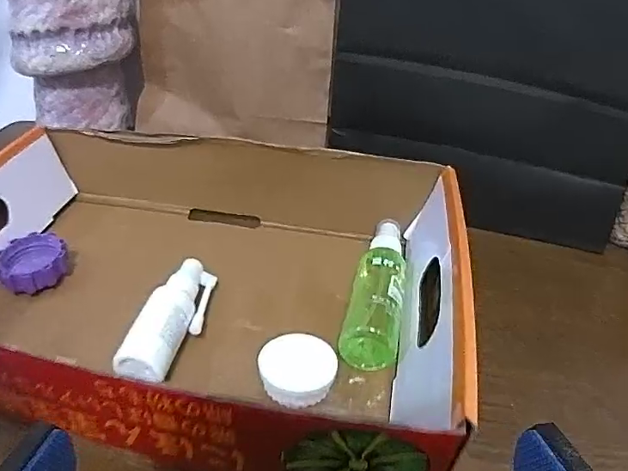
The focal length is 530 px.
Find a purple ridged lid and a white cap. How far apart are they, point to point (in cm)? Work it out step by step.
Purple ridged lid: pixel (32, 266), depth: about 32.2 cm
White cap: pixel (296, 368), depth: about 27.0 cm
Offset across the image: about 18.5 cm
Depth offset = 32.2 - 27.0 = 5.2 cm
Straight-line distance = sqrt(offset across the image^2 + depth offset^2) = sqrt(18.5^2 + 5.2^2) = 19.2 cm
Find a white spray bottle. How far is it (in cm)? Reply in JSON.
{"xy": [161, 321], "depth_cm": 27.7}
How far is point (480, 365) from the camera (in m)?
0.298
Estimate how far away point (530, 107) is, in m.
0.361
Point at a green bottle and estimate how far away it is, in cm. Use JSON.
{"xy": [374, 307], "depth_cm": 29.7}
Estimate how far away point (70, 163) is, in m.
0.411
